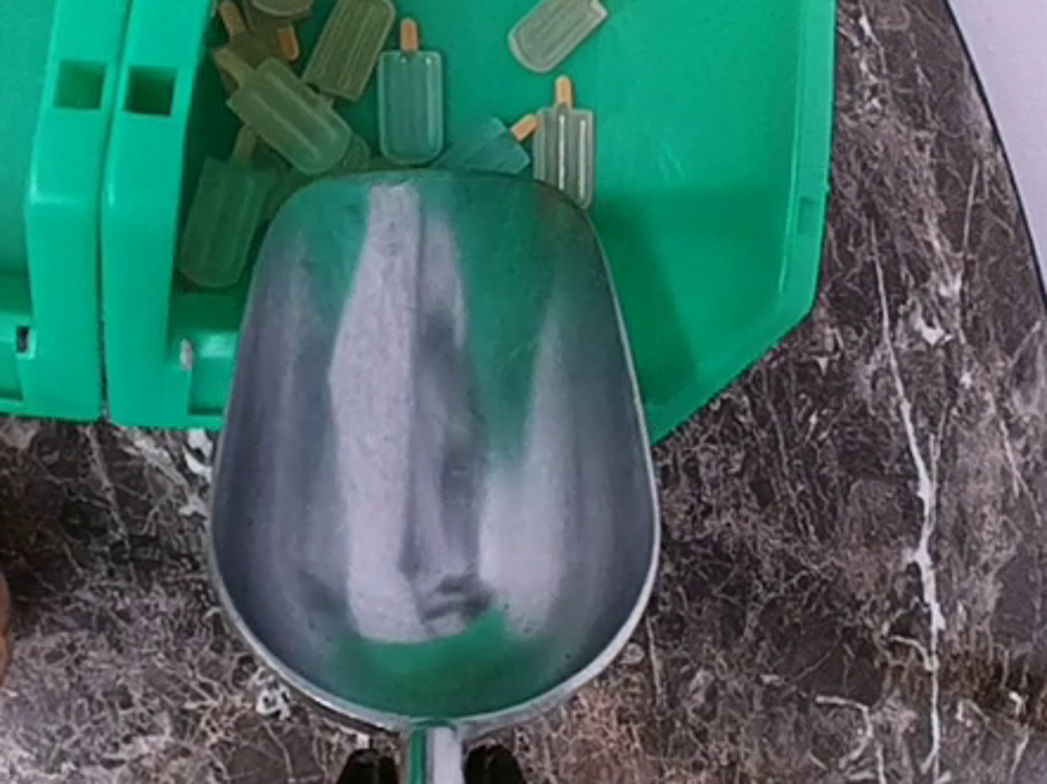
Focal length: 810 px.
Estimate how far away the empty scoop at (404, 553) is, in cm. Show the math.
Actual size ≈ 5.6 cm
Edge pixels: (209, 553), (657, 553)
Apparent size = 657 − 209 = 448 px
Depth = focal length × actual size ÷ apparent size = 810 × 5.6 ÷ 448 = 10.1 cm
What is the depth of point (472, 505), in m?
0.104
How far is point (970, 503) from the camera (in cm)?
31.8
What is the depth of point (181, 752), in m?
0.210
